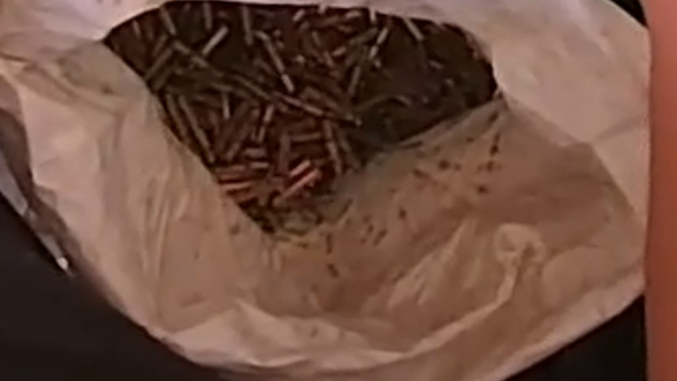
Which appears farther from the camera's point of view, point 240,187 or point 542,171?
point 240,187

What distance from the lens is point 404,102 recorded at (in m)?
0.873

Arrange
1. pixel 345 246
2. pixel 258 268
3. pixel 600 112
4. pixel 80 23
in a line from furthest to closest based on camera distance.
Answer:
pixel 345 246 → pixel 258 268 → pixel 600 112 → pixel 80 23

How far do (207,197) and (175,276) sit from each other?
0.057 m

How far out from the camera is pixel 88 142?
19.94 inches

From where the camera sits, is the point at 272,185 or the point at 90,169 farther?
the point at 272,185

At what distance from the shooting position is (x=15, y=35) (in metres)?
0.479

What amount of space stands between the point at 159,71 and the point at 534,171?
26.2cm

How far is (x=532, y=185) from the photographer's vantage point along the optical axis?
27.94 inches

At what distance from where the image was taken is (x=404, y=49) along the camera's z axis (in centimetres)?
86.9

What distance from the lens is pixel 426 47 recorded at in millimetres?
875

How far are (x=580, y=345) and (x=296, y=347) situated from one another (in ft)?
0.445

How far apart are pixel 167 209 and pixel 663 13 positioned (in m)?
0.271

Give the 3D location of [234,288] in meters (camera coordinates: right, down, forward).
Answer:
(-0.059, 0.055, 0.660)

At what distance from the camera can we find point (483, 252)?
0.634 m

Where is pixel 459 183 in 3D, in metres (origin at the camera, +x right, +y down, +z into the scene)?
(0.077, -0.005, 0.756)

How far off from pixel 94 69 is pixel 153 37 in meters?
0.251

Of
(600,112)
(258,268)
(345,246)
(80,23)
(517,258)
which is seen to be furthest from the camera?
(345,246)

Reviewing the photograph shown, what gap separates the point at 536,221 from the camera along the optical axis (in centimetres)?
61.6

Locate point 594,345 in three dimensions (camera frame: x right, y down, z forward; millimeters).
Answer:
(115, 69, 535)

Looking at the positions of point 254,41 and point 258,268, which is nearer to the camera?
point 258,268

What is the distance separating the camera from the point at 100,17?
1.544 feet

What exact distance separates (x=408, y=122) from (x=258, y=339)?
33.8cm
